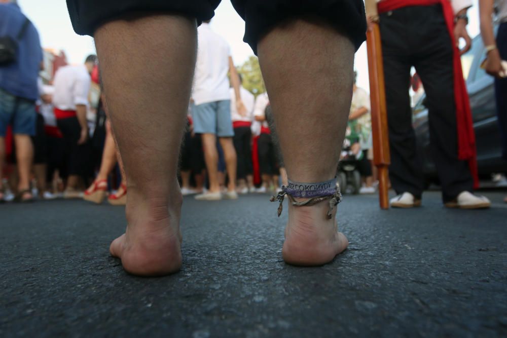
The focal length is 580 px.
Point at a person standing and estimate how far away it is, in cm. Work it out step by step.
Position in the image: (216, 108)
Edge pixels: (208, 20), (220, 198)
Size in pixels = √((220 − 208)² + (198 − 20)²) = 178 px
Physical size ≈ 137.5 cm
Distance from the camera = focal length × physical size / size in pixels = 580 × 137.5 / 178 = 448.0 cm
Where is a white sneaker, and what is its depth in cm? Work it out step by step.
Position in the image: (469, 201)
Edge pixels: (445, 203), (490, 201)
Size in pixels = √((490 − 445)² + (203 − 201)²) = 45 px
Physical size ≈ 21.9 cm
Distance from the camera = focal length × physical size / size in pixels = 580 × 21.9 / 45 = 282.3 cm
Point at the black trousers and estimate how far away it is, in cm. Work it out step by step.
Position in the image: (437, 82)
Edge pixels: (411, 6), (443, 200)
Size in pixels = √((443 − 411)² + (200 − 6)²) = 197 px
Physical size ≈ 102.0 cm
Distance from the camera = focal length × physical size / size in pixels = 580 × 102.0 / 197 = 300.3 cm
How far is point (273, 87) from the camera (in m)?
1.574
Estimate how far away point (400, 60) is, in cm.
308.2
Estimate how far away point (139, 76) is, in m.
1.470
